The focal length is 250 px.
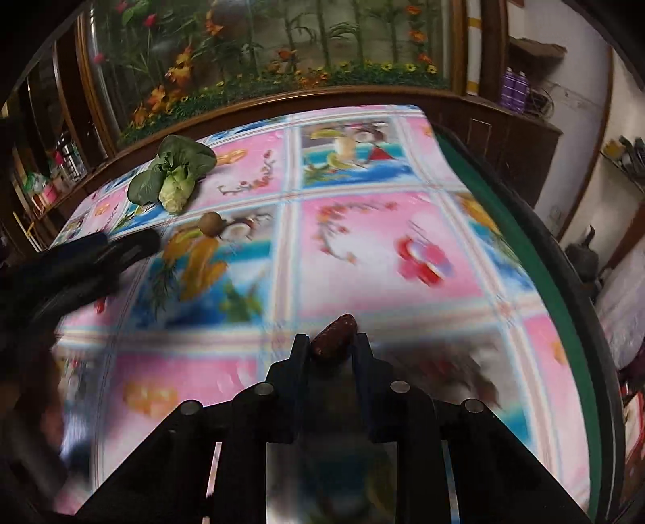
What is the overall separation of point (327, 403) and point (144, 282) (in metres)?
0.19

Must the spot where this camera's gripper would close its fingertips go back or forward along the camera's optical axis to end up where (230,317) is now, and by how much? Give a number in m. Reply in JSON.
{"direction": "forward", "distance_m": 0.021}

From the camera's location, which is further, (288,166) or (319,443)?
(288,166)

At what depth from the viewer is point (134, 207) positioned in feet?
0.93

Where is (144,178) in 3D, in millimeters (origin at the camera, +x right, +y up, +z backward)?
(-243, 129, -241)

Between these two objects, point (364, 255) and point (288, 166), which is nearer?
point (364, 255)

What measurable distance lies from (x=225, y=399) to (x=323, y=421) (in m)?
0.06

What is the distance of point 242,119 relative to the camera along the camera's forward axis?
85.5cm

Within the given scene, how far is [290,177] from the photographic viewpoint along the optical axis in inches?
10.20

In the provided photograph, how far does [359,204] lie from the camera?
214mm

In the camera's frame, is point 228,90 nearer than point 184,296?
No

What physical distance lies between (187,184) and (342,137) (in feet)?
0.65

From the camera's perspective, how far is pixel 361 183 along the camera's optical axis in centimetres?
23.8

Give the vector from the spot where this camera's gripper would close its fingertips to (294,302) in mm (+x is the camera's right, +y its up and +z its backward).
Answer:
(-22, 21, -25)

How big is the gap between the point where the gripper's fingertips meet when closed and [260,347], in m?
0.04

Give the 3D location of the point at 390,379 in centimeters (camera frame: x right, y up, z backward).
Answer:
(2.1, -3.5, -7.9)

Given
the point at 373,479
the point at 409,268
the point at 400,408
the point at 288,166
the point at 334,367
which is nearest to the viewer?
the point at 400,408

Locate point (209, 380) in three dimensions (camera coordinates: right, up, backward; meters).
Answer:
(-0.069, -0.060, -0.123)

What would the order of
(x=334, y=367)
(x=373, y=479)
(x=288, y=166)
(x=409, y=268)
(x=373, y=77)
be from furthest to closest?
(x=373, y=77) → (x=288, y=166) → (x=409, y=268) → (x=334, y=367) → (x=373, y=479)

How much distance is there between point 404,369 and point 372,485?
2.51 inches

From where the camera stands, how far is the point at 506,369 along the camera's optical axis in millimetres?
109

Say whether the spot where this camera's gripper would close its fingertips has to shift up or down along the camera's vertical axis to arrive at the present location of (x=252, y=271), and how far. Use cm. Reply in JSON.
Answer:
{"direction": "up", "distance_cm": 4.1}

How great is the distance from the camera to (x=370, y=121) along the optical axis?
0.928ft

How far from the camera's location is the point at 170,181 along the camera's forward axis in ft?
0.73

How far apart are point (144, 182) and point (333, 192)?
0.25 m

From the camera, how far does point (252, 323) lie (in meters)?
0.15

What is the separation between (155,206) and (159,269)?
5.84 inches
